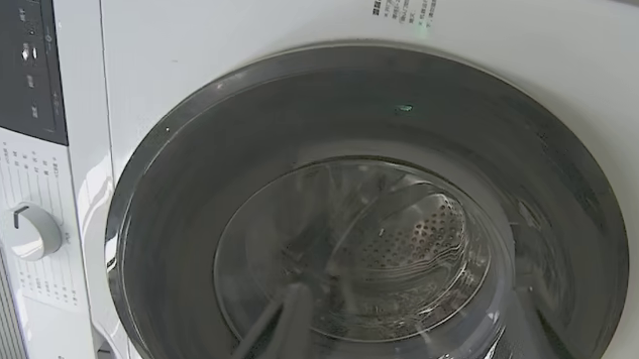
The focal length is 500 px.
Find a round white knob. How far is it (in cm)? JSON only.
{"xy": [28, 226], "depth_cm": 42.3}
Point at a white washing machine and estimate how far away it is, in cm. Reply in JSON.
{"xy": [217, 51], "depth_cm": 37.0}
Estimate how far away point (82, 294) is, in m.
0.47
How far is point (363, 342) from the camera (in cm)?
55.8
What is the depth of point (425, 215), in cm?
48.7
